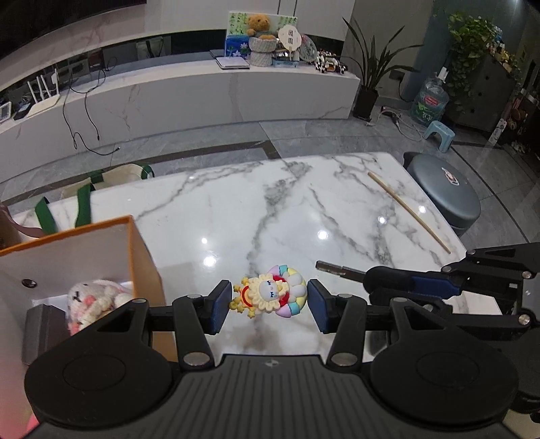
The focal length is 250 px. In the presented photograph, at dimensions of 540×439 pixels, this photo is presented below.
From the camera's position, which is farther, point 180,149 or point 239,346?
point 180,149

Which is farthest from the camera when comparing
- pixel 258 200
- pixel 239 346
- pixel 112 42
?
pixel 112 42

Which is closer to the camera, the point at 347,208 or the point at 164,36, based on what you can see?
the point at 347,208

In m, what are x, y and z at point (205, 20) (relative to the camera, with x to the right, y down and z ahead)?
(-0.340, -1.066, 0.949)

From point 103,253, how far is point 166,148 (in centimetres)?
100.9

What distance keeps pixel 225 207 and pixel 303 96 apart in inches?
46.00

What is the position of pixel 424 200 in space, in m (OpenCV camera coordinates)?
(0.318, -0.055, 0.456)

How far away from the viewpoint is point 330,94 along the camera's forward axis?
4.296 feet

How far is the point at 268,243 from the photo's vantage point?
13.45 inches

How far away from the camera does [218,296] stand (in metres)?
0.121

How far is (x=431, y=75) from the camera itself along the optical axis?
1.584m

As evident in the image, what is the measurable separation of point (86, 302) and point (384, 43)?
6.422 ft

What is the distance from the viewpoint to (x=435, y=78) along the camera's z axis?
4.879ft

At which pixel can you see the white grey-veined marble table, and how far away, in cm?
(304, 209), 38.8 cm

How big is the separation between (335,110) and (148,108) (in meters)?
1.072

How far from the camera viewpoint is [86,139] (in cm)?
96.2

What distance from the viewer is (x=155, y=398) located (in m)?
0.042

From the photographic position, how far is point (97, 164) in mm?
964

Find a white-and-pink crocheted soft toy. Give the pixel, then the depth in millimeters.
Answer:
(96, 299), 187 millimeters
